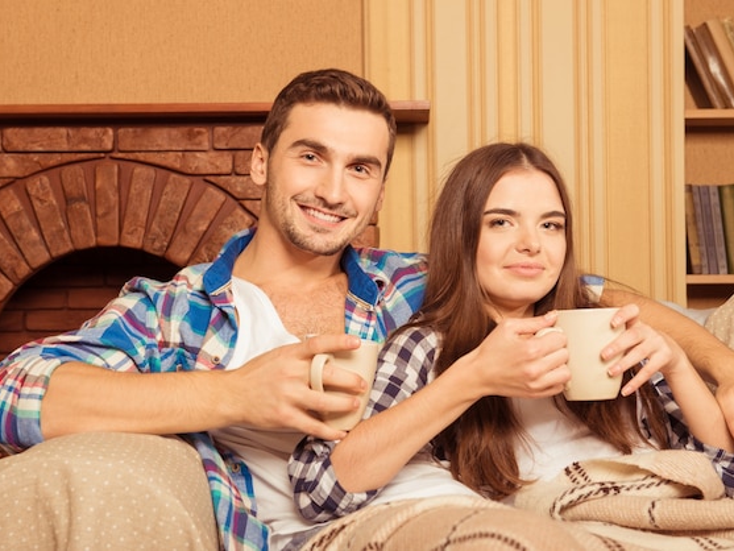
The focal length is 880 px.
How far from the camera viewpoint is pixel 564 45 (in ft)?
8.20

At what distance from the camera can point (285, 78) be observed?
252 cm

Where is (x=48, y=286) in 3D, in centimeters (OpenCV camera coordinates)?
(-94, 3, 260)

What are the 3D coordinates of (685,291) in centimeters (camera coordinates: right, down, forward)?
(92, 5, 254)

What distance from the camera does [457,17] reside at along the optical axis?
2.49 m

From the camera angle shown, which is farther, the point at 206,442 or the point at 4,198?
the point at 4,198

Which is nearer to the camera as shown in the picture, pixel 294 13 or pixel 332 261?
pixel 332 261

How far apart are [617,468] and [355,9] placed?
1737 millimetres

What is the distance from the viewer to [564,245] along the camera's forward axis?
4.76 ft

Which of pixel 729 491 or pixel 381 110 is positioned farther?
pixel 381 110

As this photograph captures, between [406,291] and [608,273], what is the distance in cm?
110

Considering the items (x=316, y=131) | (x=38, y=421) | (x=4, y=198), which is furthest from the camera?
(x=4, y=198)

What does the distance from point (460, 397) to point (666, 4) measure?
5.94ft

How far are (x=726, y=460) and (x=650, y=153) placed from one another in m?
1.42

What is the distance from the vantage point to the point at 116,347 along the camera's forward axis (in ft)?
4.53

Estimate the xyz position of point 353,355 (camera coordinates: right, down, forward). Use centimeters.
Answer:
(-2, 9, 103)

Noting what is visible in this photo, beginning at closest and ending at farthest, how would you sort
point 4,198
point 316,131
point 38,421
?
1. point 38,421
2. point 316,131
3. point 4,198

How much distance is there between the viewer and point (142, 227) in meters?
2.40

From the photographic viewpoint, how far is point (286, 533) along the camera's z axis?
125 cm

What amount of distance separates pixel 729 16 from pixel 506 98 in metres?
0.88

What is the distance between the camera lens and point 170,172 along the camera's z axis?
2407mm

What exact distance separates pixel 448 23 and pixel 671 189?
787 millimetres

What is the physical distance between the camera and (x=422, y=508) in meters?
0.95
